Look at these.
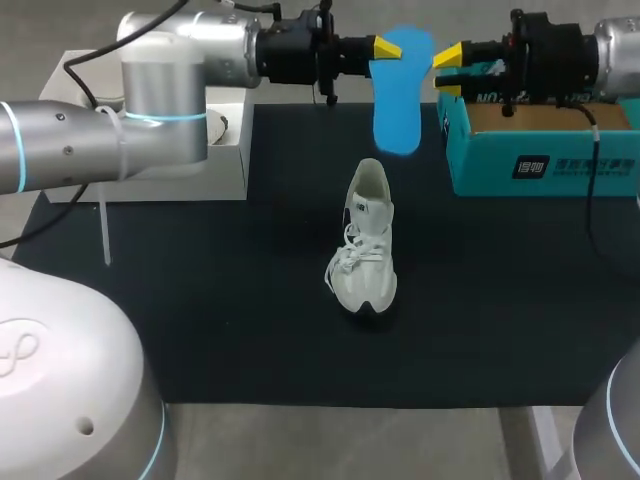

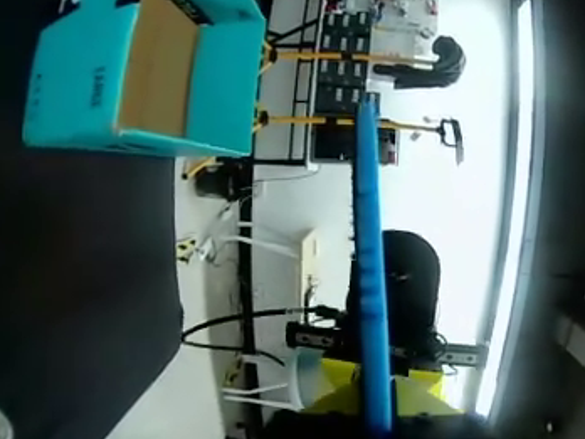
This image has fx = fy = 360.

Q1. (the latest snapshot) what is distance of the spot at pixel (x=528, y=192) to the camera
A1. About 2.52 m from the camera.

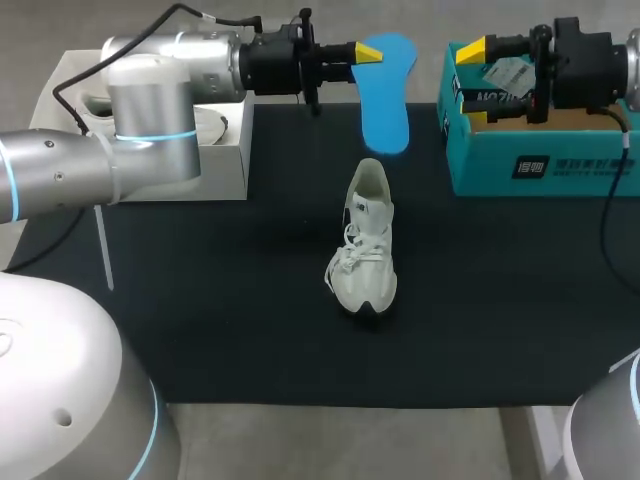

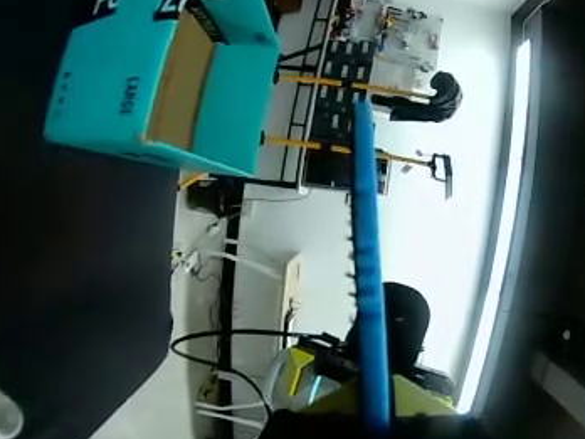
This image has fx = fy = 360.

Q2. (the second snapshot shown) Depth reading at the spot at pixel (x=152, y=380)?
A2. Its depth is about 0.58 m.

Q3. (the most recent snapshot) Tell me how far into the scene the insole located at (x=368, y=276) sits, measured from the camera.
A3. Around 0.09 m.

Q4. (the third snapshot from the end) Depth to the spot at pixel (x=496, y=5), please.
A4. 2.76 m.

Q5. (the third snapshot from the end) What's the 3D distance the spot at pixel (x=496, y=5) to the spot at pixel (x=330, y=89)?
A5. About 2.13 m, straight-line.

